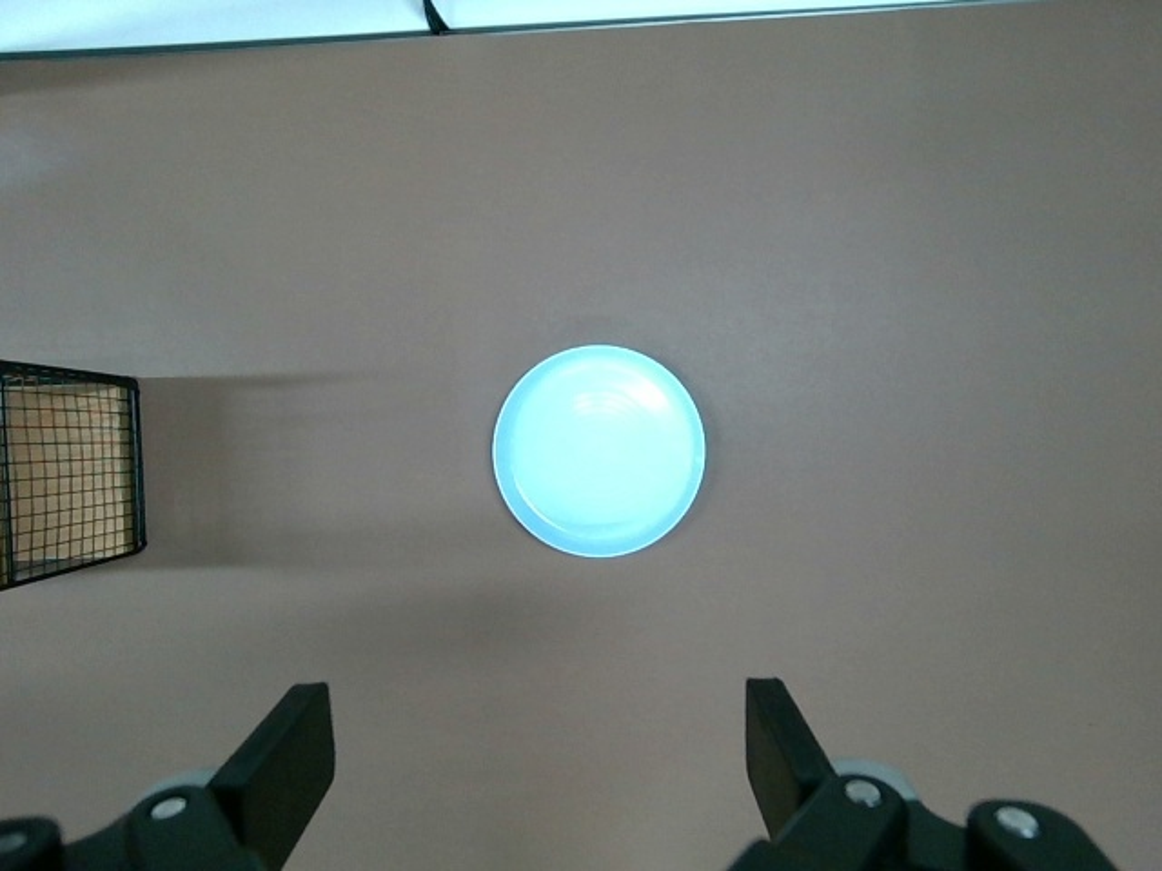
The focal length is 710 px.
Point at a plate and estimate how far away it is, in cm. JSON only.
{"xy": [600, 452], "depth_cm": 62.8}
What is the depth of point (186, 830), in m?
0.10
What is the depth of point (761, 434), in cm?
62.8
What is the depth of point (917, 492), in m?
0.63
